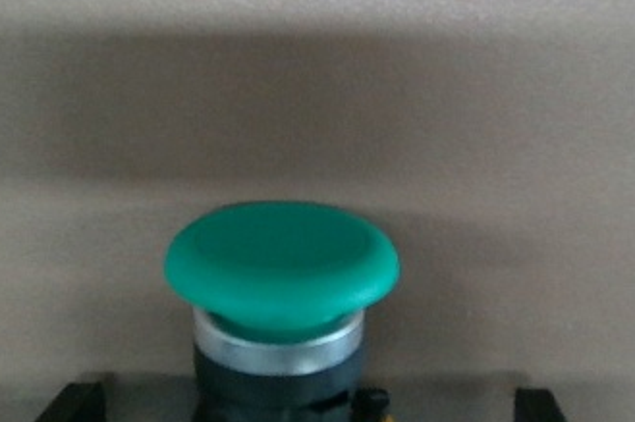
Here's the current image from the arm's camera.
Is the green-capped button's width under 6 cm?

Yep.

